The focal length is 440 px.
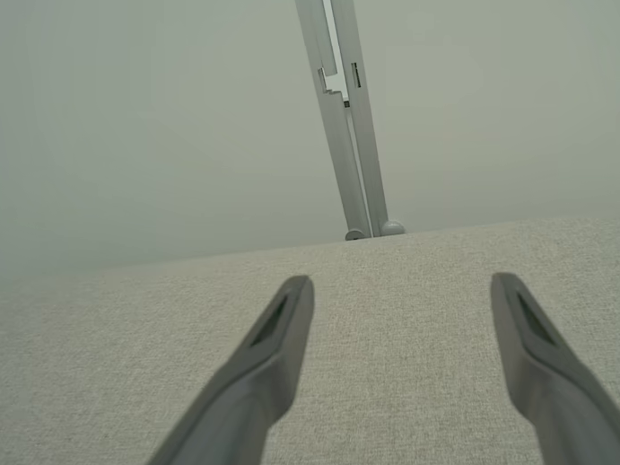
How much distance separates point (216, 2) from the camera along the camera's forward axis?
2.155ft

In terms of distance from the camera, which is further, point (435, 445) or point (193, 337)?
point (193, 337)

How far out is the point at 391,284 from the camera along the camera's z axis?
362 millimetres

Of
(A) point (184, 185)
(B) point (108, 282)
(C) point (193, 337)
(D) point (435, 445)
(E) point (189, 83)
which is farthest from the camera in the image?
(A) point (184, 185)

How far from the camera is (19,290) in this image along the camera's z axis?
0.539 meters

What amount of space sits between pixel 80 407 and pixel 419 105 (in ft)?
1.844

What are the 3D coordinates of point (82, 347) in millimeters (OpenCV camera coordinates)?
(-180, 93, 381)

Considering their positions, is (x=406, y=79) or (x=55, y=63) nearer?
(x=406, y=79)

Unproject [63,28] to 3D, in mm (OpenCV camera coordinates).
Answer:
(-361, -302, 721)

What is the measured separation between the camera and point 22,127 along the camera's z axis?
0.814 meters

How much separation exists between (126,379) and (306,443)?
153 mm

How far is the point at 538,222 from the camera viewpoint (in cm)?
41.1

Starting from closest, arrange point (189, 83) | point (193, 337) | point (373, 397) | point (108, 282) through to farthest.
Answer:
1. point (373, 397)
2. point (193, 337)
3. point (108, 282)
4. point (189, 83)

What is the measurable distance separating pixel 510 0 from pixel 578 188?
1.002 ft

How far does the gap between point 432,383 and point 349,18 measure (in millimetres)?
540

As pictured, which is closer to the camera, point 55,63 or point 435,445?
point 435,445

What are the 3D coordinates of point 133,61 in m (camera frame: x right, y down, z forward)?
(-0.262, -0.257, 0.722)

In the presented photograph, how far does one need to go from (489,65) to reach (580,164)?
0.704ft

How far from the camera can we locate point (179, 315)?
39.3 cm

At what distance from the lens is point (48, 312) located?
460 mm

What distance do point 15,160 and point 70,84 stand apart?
19.1cm

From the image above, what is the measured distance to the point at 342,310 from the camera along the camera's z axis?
343 mm

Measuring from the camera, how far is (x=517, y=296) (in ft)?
0.292
